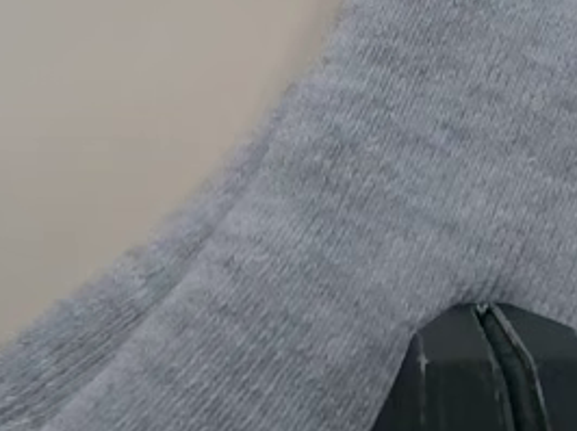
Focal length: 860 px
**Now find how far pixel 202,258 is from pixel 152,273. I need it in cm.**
0.6 cm

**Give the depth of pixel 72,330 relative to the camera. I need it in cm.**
9.2 cm

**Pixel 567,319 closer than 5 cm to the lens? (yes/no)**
no

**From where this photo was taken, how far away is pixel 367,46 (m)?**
0.104 m

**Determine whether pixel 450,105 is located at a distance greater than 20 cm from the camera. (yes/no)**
no

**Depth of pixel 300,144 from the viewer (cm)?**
9.9 cm

